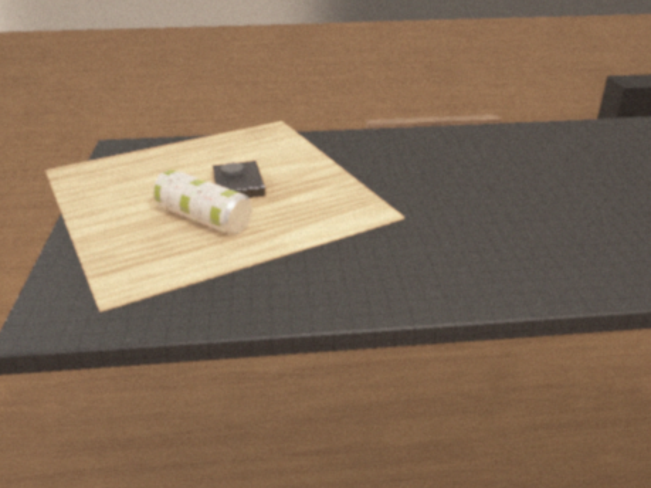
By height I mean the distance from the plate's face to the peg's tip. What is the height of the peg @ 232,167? roughly 6 millimetres
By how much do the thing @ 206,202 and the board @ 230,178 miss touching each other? roughly 18 millimetres
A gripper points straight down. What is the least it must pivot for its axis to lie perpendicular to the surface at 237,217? roughly 90 degrees
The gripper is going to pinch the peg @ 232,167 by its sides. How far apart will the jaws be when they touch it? roughly 33 millimetres
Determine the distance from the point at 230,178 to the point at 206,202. roughly 123 millimetres
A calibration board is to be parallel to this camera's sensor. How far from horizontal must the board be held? roughly 57 degrees
